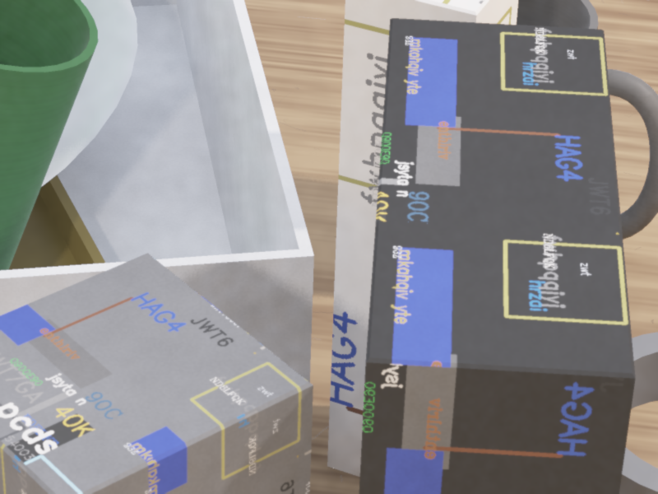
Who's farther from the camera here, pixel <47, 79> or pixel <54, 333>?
Pixel <47, 79>.
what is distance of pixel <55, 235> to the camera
0.892 m.
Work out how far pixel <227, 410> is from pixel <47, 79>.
0.252 m.
